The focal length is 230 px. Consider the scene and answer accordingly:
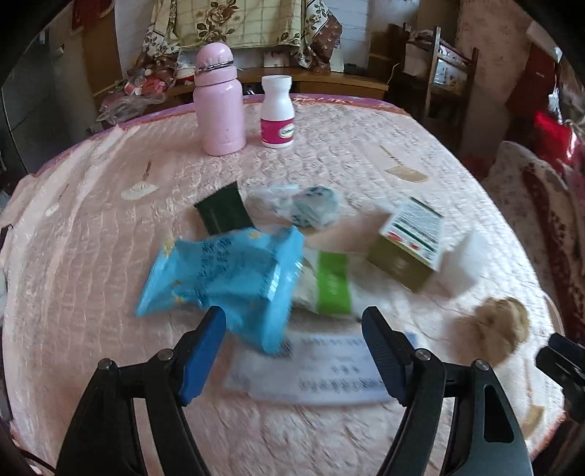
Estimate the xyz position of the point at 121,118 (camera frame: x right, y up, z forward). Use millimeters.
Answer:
(-992, 773, 845)

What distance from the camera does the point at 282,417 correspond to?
0.385ft

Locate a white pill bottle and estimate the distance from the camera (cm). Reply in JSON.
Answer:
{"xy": [278, 110], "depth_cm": 26.1}

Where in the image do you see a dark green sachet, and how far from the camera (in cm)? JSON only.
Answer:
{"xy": [223, 214], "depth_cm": 19.6}

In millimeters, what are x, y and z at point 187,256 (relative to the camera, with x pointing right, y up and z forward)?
(-84, -4, 167)

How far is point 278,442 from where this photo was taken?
0.349 feet

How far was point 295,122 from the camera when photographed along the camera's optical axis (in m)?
0.374

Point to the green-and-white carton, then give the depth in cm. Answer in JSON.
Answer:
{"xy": [410, 238], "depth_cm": 14.9}

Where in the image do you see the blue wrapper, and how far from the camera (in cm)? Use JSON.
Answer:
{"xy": [223, 275], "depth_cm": 14.5}

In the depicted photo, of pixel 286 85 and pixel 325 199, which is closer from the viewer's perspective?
pixel 325 199

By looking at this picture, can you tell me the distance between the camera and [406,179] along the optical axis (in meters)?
0.275

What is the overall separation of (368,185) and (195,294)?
0.229 m

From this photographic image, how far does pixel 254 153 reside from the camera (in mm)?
298

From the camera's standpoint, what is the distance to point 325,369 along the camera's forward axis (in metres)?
0.120

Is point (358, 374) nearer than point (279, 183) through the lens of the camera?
Yes

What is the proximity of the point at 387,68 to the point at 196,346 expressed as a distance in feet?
5.921

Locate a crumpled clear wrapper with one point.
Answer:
[296,207]

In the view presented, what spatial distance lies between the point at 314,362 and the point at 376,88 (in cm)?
144.2

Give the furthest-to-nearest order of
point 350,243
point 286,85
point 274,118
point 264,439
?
point 274,118, point 286,85, point 350,243, point 264,439

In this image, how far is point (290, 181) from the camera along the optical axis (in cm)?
25.8

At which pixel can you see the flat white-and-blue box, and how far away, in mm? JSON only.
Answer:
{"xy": [311, 363], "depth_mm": 123}

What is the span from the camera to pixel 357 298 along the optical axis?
146 mm

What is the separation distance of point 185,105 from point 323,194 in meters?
0.583
